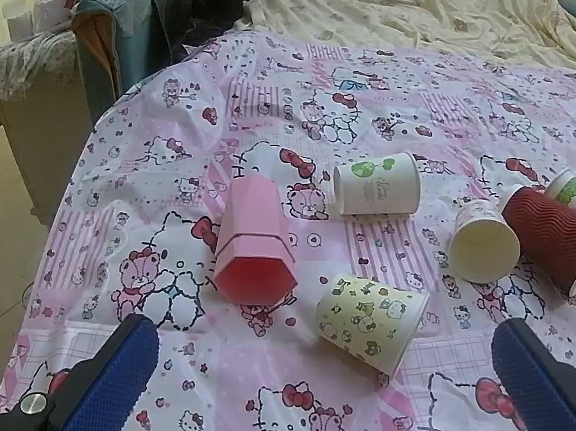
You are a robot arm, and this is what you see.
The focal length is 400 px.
- Looking from the bottom of the picture upward, is the yellow-green patterned cup seen at x=372, y=321 seen earlier than the small patterned cup seen at x=482, y=238? Format: JSON
- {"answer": "yes"}
- Stretching a string straight from the camera to each, which of the green-print cup seen at x=575, y=193 or the yellow-green patterned cup seen at x=372, y=321 needs less string? Format: JSON
- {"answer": "the yellow-green patterned cup"}
- Which side of the green logo, left or right from the camera's view, is farther from the red ribbed cup seen at x=557, y=238 for a hand to reach in? Format: JSON
- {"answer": "left"}
- If I push the small patterned cup seen at x=482, y=238 from its right side, will it move away from the centre or toward the centre of the photo? Format: JSON
- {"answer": "toward the centre"}
- Would the yellow-green patterned cup seen at x=372, y=321 need a longer hook than the green logo to pull it in to the camera? Format: JSON
- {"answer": "no"}
- To find the pink hexagonal cup seen at x=253, y=244 in the image after spotting the green-print cup seen at x=575, y=193, should I look left or right? Format: JSON
- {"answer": "left"}
